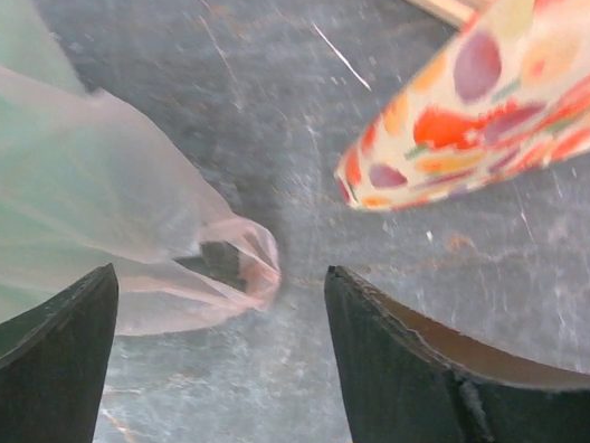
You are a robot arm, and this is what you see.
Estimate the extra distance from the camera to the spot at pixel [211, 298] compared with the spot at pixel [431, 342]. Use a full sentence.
Relative to the camera, the spot at pixel [211, 298] is deeper than the spot at pixel [431, 342] by 25 centimeters.
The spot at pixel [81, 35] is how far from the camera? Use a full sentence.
The camera is separated from the spot at pixel [81, 35] by 36 centimeters.
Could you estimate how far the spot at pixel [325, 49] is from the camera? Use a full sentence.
The depth of the spot at pixel [325, 49] is 39 centimeters.
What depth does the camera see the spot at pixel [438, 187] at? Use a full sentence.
The spot at pixel [438, 187] is at a depth of 28 centimeters.
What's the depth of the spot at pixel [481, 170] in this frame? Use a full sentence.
The camera is separated from the spot at pixel [481, 170] by 26 centimeters.
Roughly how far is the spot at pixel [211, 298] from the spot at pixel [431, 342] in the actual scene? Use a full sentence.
The estimated distance from the spot at pixel [431, 342] to the spot at pixel [211, 298] is 26 centimeters.
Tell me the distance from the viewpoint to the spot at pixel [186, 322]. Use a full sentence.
From the lens, the spot at pixel [186, 322] is about 34 centimeters away.
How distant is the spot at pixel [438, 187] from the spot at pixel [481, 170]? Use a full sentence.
The vector from the spot at pixel [481, 170] to the spot at pixel [438, 187] has a length of 3 centimeters.
